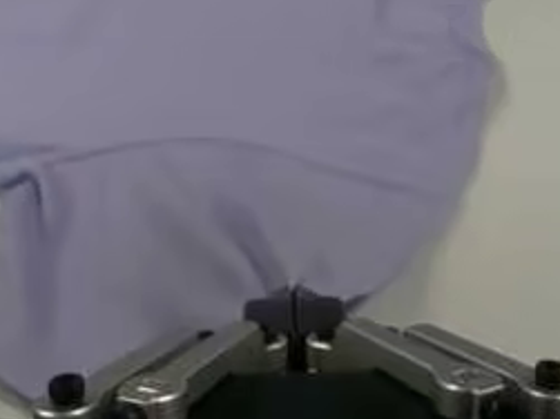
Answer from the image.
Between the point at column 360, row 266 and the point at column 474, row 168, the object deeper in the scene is the point at column 474, row 168.
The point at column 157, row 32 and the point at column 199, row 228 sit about 17.2 cm from each other.
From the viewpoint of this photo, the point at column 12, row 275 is 30.3 cm away.
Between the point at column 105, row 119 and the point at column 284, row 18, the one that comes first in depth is the point at column 105, row 119.
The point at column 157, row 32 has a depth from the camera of 44.4 cm.
